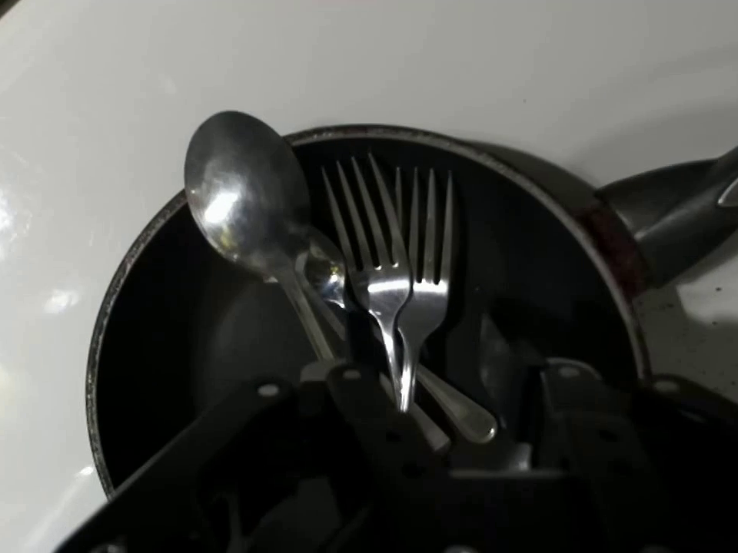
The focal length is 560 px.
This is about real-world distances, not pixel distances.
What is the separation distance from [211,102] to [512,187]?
12.7cm

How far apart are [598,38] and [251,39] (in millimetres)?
138

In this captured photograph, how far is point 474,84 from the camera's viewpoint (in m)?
0.231

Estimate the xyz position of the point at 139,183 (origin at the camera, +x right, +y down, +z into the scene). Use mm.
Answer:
(-98, -40, 234)

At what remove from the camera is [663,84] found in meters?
0.232

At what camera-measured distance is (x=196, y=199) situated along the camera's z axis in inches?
7.58

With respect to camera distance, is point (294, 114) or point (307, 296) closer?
point (307, 296)

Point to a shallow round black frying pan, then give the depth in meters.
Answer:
[171,369], 0.229 meters

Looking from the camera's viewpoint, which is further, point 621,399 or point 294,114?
point 294,114

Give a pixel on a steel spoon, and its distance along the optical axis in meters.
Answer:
(247,193), 0.192 meters

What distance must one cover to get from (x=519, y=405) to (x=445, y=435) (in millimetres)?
98

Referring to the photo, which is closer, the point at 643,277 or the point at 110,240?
the point at 643,277

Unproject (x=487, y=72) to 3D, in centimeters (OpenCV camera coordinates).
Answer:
(4.7, -8.2, 23.1)

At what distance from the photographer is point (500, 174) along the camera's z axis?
0.643ft

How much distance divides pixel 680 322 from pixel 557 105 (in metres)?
0.102

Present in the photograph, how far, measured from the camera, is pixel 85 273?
237mm

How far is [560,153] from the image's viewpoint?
234 millimetres

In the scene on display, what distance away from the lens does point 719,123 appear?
0.763ft

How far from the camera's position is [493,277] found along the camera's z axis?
23.0 cm
